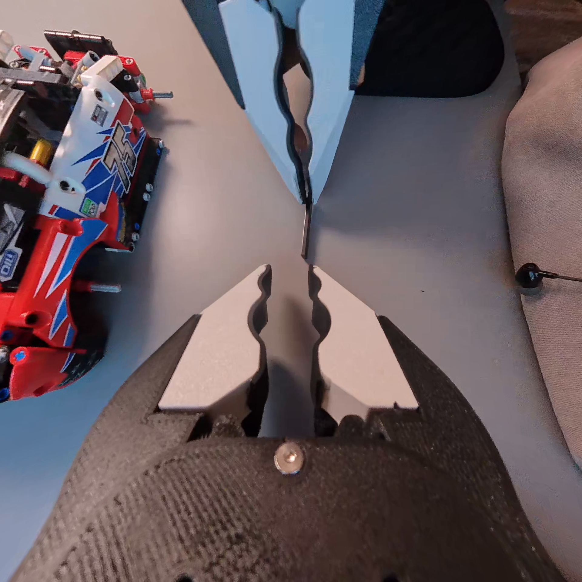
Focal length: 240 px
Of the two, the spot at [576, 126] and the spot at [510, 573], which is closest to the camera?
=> spot at [510, 573]
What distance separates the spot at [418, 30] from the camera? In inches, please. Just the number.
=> 8.4
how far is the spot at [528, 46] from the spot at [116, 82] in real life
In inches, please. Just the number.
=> 85.1
